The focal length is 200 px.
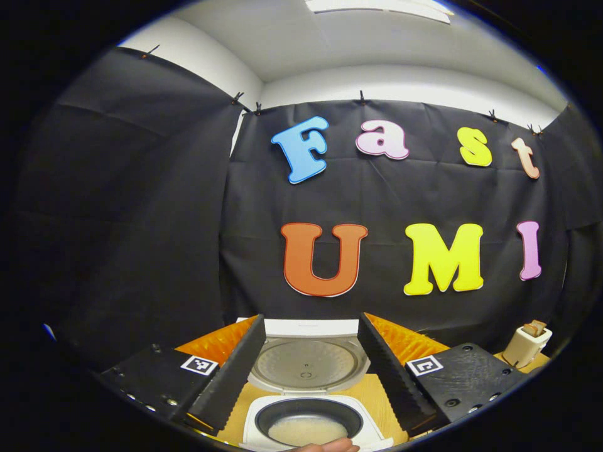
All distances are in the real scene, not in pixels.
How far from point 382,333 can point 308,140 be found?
0.885 metres

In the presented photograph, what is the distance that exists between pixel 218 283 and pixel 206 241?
200mm

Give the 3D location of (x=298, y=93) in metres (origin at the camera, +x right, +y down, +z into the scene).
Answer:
(-0.061, -1.379, 1.465)

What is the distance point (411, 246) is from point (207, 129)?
0.991m

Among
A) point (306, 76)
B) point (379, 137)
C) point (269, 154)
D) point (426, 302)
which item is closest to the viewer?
point (426, 302)

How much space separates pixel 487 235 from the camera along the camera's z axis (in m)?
0.537

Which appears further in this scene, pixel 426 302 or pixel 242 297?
pixel 242 297

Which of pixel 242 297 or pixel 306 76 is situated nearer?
pixel 242 297

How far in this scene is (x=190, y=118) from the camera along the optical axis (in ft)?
2.027

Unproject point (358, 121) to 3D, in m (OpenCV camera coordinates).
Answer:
(0.253, -0.552, 0.781)

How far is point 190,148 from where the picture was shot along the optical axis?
0.654 m

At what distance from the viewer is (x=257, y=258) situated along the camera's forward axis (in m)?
0.762

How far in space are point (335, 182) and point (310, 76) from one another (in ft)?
5.549

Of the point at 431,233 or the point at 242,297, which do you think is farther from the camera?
the point at 242,297

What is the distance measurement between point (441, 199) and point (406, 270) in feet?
1.126

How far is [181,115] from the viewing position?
57.7cm

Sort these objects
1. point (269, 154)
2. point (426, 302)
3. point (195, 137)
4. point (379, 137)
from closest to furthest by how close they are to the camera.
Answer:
point (426, 302)
point (195, 137)
point (379, 137)
point (269, 154)

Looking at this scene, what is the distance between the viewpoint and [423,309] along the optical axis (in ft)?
1.856

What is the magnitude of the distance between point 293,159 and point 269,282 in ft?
1.932

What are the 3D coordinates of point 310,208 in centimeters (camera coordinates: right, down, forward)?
(3.5, -7.9, 77.2)

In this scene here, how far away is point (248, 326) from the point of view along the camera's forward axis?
0.130 meters

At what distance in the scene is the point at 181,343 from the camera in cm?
52.8

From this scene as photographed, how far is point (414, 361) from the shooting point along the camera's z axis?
60mm
